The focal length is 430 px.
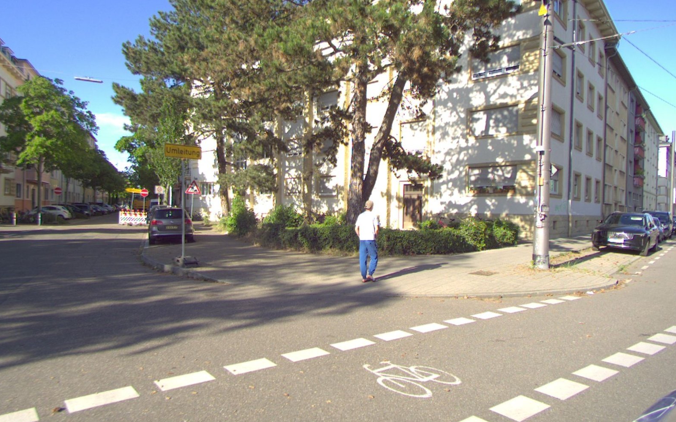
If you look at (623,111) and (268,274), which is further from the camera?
(623,111)

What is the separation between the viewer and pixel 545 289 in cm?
887

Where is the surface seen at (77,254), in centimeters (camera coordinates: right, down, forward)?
(-775, 126, 1210)

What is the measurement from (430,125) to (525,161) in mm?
6209

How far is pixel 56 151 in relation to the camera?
31560mm

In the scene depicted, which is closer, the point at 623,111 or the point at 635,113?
the point at 623,111

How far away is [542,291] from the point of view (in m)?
8.85

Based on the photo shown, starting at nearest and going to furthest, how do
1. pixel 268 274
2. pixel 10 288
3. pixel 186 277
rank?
pixel 10 288 < pixel 186 277 < pixel 268 274

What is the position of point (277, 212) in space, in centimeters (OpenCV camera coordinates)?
(-423, 11, 2898)

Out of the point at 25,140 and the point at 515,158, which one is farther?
the point at 25,140

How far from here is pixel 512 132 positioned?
23.4 meters

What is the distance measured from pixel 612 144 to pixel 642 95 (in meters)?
17.6

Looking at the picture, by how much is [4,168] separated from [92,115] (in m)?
9.91

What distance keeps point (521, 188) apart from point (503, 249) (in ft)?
31.5

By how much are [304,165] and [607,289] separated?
25.8m

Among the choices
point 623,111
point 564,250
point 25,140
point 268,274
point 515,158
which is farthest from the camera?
point 623,111

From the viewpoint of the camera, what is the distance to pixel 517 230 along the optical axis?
62.8 feet

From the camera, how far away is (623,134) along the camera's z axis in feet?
136

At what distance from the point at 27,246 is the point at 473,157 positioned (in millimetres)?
21763

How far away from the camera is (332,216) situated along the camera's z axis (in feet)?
84.6

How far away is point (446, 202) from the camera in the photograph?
25906 millimetres

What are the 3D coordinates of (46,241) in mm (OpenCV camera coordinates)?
(-11312, 1146, 15682)

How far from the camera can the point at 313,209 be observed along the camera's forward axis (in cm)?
3327
